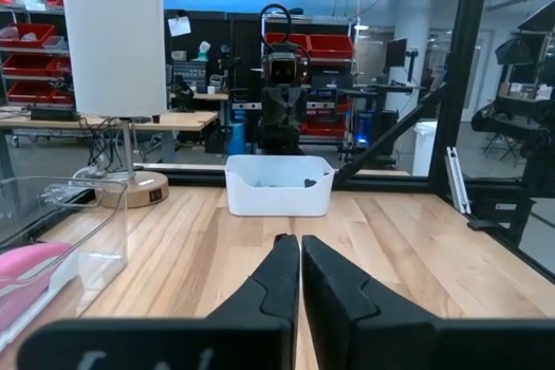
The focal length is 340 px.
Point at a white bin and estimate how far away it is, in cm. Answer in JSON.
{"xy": [269, 191], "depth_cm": 60.1}
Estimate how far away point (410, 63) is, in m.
3.962
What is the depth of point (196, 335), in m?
0.035
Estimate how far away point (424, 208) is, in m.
0.678
